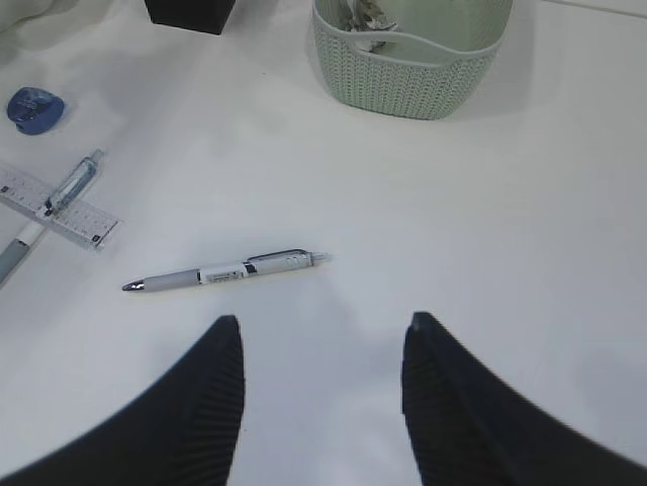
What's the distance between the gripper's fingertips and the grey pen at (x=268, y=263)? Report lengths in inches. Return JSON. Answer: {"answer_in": 9.8}
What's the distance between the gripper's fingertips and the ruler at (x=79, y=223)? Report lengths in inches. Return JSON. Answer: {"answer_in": 12.9}
